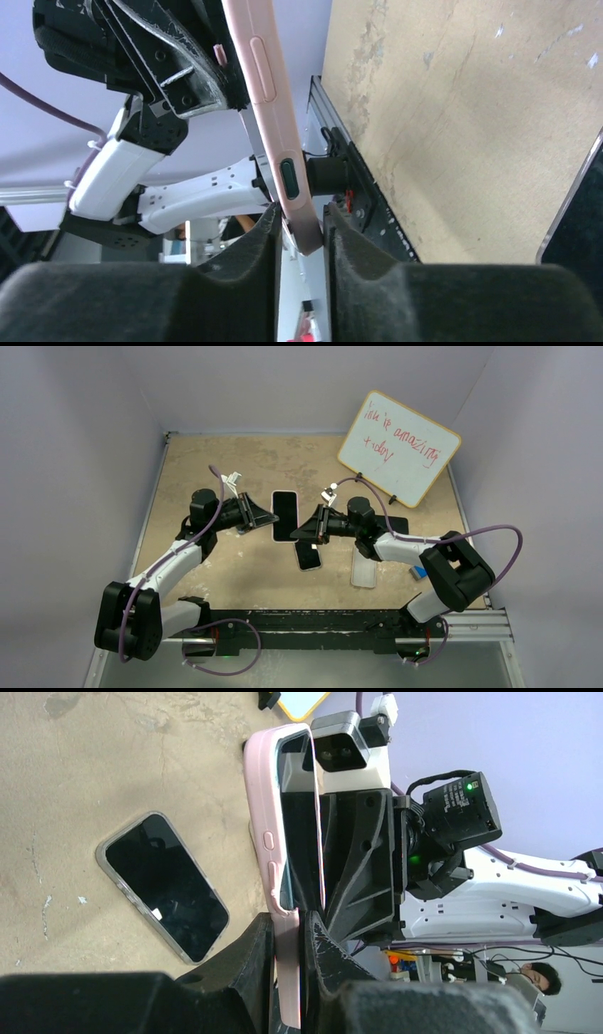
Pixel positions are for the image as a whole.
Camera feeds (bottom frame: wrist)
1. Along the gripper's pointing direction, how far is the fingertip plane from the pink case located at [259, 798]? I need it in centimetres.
About 0.9 centimeters along the axis.
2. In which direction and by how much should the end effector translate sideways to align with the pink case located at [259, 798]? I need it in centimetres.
About 0.9 centimeters to the left, I think.
